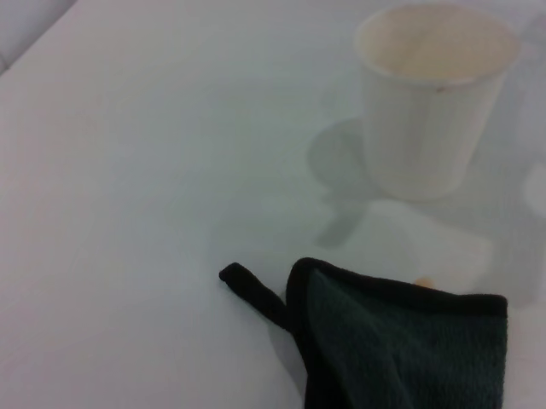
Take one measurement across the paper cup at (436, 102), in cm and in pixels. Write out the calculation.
True size ≈ 6.7 cm
Edges: (360, 69), (484, 124)
Apparent size = √((484 - 360)² + (124 - 69)²) = 136 px
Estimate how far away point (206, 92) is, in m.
0.369
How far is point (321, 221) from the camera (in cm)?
27.9
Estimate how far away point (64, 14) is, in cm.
46.6
